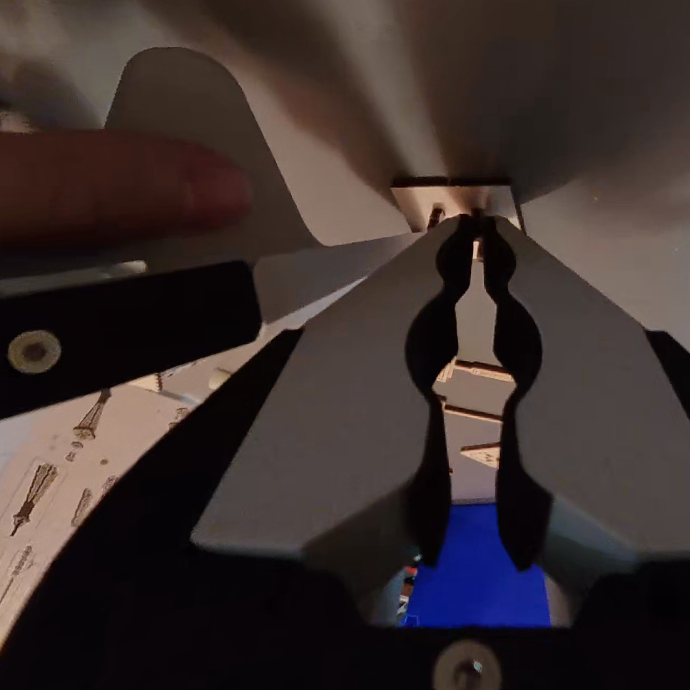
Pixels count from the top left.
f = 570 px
Between the point at (449, 188) and the point at (189, 291), what's the distance? [centimeters]
7.0 centimeters.

Work out how far the point at (409, 118) is from the camera's viewpoint. [centimeters]
12.7 centimeters.

For the log: distance between the point at (490, 562) and the point at (467, 366)? [centimeters]
27.9 centimeters.

Would you say the point at (47, 258) lies more than 19 centimeters from where the camera is? Reply YES or NO.
NO.

What's the range from the camera to the point at (449, 188)? [centimeters]
14.1 centimeters.

Estimate how far from the lens the point at (467, 366) is. [centimeters]
23.9 centimeters.

Which lies at a shorter distance from the camera: the point at (362, 576) or the point at (189, 291)?
The point at (362, 576).

Camera-to-point at (490, 562) range? [centimeters]
45.8 centimeters.

